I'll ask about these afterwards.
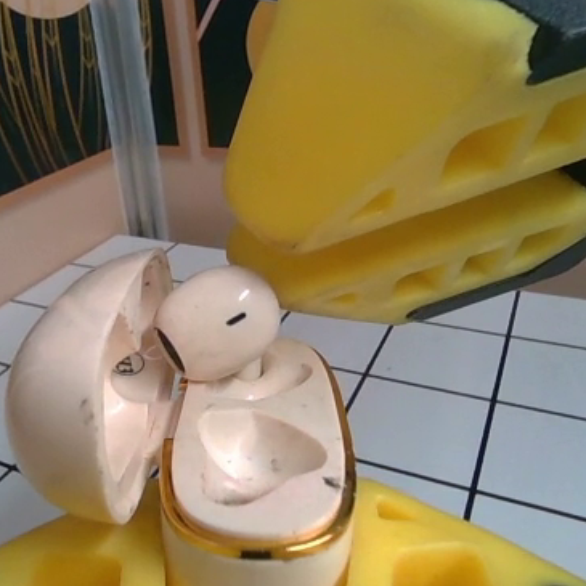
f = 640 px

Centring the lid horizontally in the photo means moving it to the right.
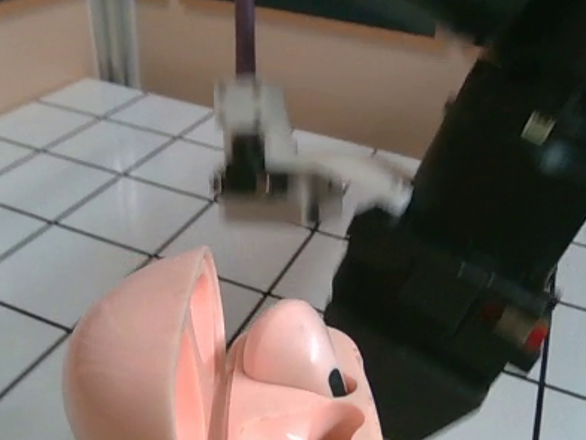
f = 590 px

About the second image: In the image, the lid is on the left.
